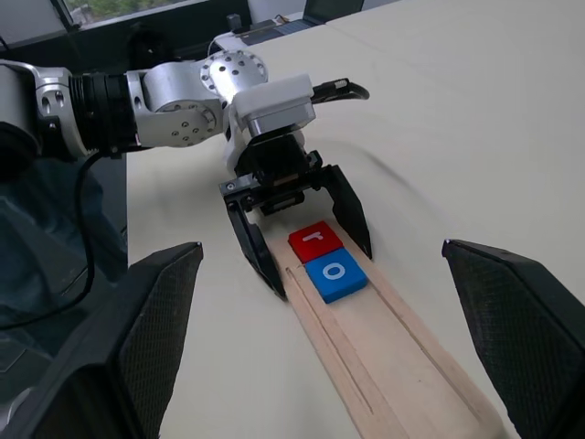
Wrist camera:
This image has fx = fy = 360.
Less than 14 cm between the lens and the spot at (x=210, y=230)?

Nope

So how far away from us is the spot at (x=308, y=169) in this picture, in cm?

25.5 cm

camera to the spot at (x=521, y=279) distance pls
[cm]

7.2 cm

From the camera's point of view, which is nearer: the spot at (x=515, y=388) or the spot at (x=53, y=112)?

The spot at (x=515, y=388)

Order the spot at (x=272, y=257) and the spot at (x=420, y=383) by distance to the camera: which is closest?

The spot at (x=420, y=383)

Please compute the straight-line distance between the spot at (x=420, y=383) and the spot at (x=210, y=230). [cm]

18.9 cm

